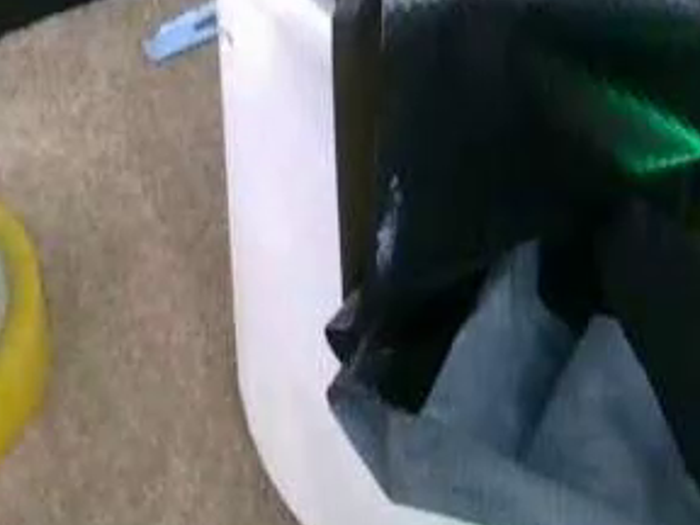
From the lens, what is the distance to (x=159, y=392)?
1.423ft

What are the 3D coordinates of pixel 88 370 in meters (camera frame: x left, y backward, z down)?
(0.148, -0.433, 0.046)

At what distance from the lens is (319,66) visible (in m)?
0.211

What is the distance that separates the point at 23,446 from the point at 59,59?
8.80 inches

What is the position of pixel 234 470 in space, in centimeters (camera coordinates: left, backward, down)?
(6.2, -42.1, 8.3)

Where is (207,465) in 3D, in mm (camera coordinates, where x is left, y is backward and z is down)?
(76, -420, 81)

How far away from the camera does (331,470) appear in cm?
35.4

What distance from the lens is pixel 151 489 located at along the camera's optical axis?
1.339 ft

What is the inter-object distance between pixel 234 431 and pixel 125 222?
0.127m

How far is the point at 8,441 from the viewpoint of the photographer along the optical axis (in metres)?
0.401

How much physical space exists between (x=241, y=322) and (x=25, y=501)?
0.145 meters

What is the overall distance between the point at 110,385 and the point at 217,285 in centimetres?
7.9

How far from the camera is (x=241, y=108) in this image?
25.6 cm

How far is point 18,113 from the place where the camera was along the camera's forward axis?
0.507 m

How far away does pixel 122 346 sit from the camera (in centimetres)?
44.3

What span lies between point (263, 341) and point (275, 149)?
4.01 inches

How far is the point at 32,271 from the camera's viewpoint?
0.412 m
